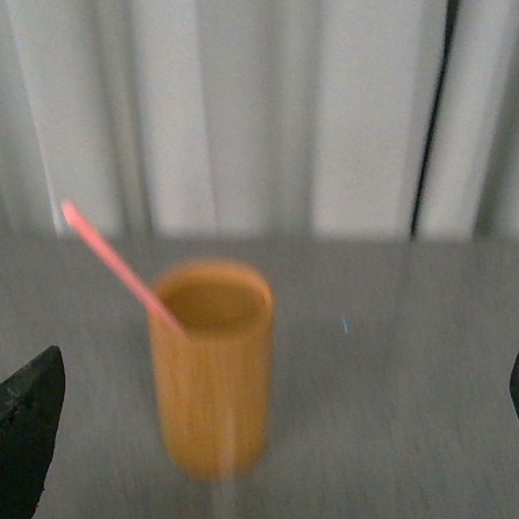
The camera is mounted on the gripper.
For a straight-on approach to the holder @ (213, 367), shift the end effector 2 centimetres to the left and 15 centimetres down.
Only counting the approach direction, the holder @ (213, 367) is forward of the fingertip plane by 16 centimetres.
